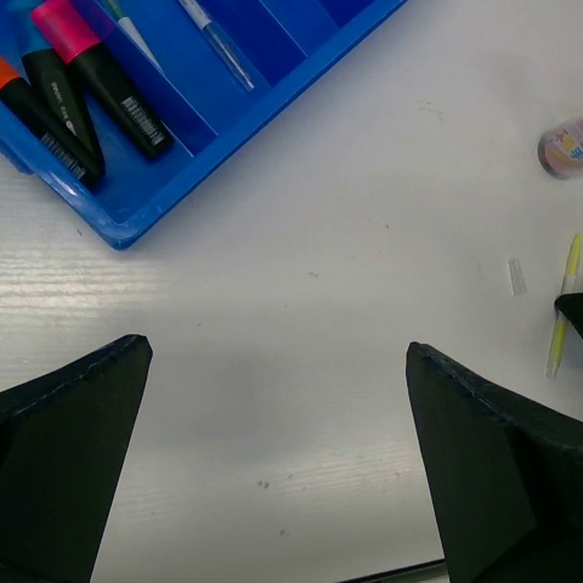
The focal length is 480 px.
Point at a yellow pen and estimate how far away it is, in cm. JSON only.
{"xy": [573, 261], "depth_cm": 46.3}
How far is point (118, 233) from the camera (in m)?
0.243
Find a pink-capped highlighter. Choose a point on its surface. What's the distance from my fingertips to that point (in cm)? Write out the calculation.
Where the fingertips would meet: at (274, 349), depth: about 14.9 cm
Pink-capped highlighter: at (60, 23), depth: about 28.1 cm
Forward = object depth - fingertip depth = 28.1 - 14.9 = 13.2 cm
Right of the fingertips: about -13.3 cm
Down from the fingertips: about -17.9 cm
Distance = sqrt(forward^2 + right^2 + down^2) = sqrt(13.2^2 + (-13.3)^2 + (-17.9)^2) = 25.9 cm
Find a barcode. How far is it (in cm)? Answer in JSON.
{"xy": [141, 118], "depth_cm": 30.6}
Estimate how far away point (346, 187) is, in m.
0.381
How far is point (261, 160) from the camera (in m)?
0.358
